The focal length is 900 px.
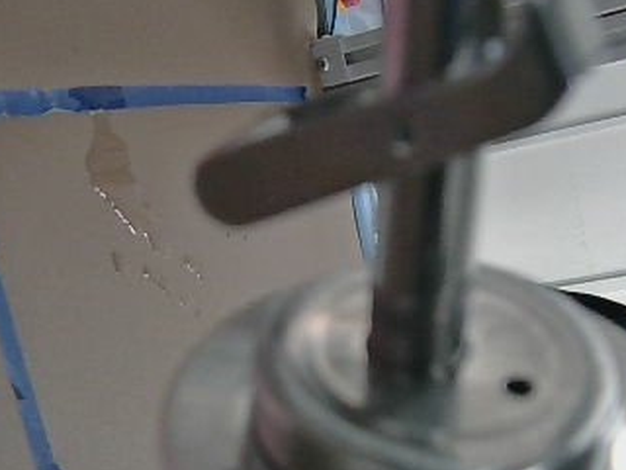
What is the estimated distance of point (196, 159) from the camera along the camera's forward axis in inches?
18.13

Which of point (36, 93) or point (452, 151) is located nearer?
point (452, 151)

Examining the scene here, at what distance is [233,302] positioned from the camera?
46.9 cm

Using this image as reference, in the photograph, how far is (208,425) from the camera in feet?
0.416

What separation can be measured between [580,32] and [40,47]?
28.7 centimetres

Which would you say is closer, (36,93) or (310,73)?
(36,93)

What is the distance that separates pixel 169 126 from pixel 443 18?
0.342m

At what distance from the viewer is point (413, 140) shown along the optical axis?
11.2 cm

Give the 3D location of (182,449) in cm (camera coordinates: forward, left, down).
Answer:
(12.4, 1.8, 3.0)

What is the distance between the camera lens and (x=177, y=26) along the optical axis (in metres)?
0.467

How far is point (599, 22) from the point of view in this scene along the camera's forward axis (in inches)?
22.63

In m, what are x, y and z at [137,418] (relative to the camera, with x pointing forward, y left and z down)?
(0.366, 0.072, 0.075)

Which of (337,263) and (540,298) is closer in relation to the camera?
(540,298)

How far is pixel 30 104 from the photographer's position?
1.120ft

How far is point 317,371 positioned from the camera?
12.3 centimetres

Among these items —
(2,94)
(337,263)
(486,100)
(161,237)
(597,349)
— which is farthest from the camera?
(337,263)

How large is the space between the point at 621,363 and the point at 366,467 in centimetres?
4.5

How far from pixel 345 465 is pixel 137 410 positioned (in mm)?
271

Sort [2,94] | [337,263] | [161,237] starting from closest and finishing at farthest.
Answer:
[2,94] < [161,237] < [337,263]

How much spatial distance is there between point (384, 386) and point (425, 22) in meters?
0.047

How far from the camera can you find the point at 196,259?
1.443 ft

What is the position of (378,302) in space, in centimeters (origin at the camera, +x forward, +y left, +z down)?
(12.2, -0.9, 0.9)
